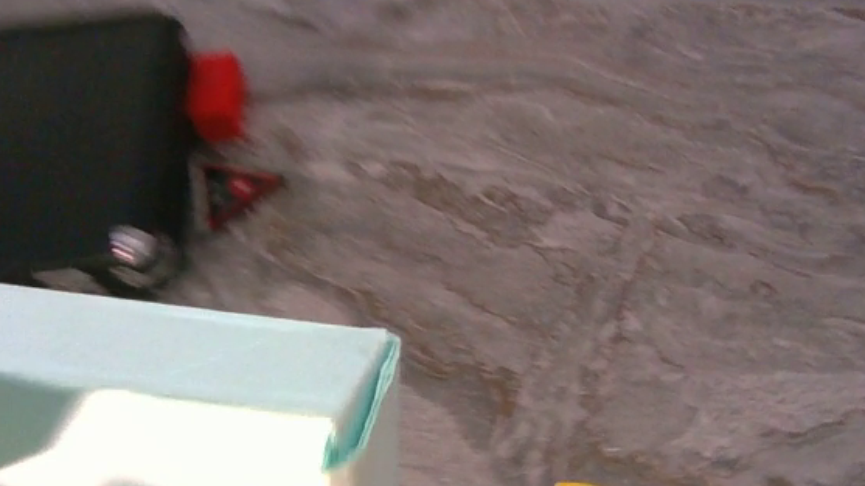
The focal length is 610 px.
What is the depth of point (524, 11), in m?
0.50
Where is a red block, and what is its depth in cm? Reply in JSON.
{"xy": [216, 93], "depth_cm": 43.1}
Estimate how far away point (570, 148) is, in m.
0.43
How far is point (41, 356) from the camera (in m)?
0.12
